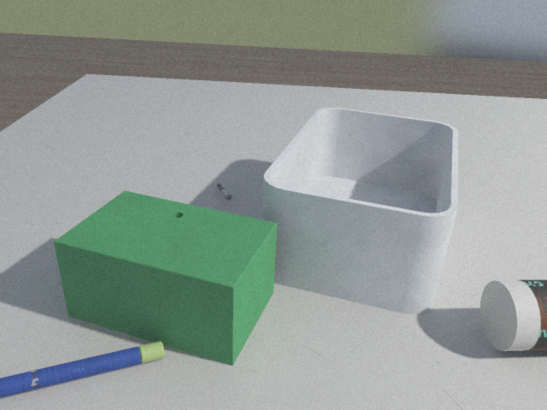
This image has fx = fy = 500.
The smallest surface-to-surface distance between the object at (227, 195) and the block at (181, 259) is 11.7 centimetres.
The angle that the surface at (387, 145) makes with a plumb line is 0 deg.
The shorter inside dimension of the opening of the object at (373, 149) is 12.6 centimetres.
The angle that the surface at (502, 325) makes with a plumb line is 0 deg.
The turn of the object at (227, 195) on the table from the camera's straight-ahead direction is 27 deg.
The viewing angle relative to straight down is 61 deg.
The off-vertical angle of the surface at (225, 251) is 90 deg.
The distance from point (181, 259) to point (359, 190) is 26.5 centimetres.
